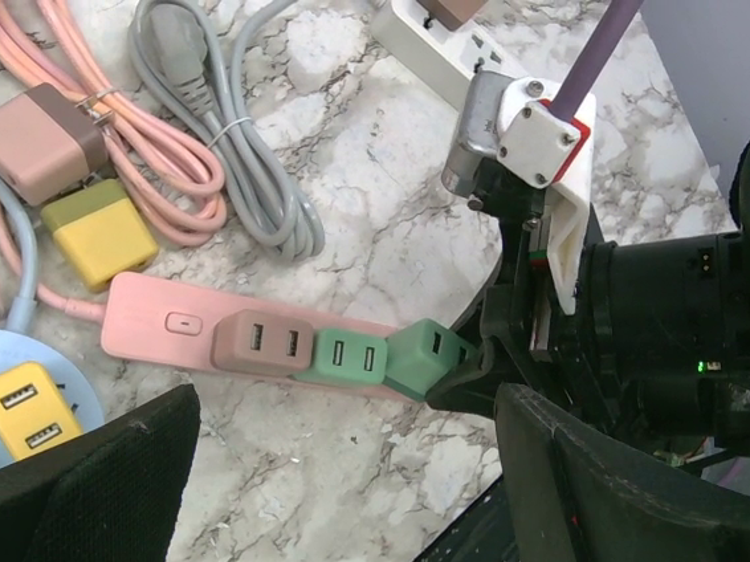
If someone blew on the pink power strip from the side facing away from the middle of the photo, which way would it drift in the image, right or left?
Right

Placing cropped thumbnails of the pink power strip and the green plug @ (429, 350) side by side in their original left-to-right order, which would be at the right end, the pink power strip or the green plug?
The green plug

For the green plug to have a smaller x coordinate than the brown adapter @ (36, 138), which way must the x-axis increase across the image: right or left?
Left

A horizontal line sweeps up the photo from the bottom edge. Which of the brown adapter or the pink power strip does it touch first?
The pink power strip

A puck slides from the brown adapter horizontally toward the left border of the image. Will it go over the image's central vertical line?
No

